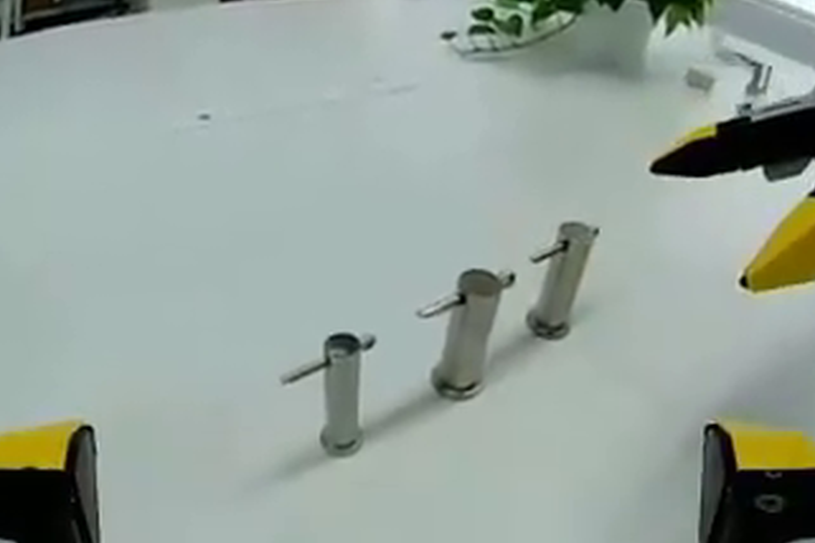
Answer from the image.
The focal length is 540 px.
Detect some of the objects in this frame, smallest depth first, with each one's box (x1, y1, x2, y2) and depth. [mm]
- metal cylinder with handle: [282, 332, 376, 457], 183 mm
- metal cylinder with handle: [416, 269, 515, 401], 239 mm
- metal cylinder with handle: [526, 221, 599, 340], 281 mm

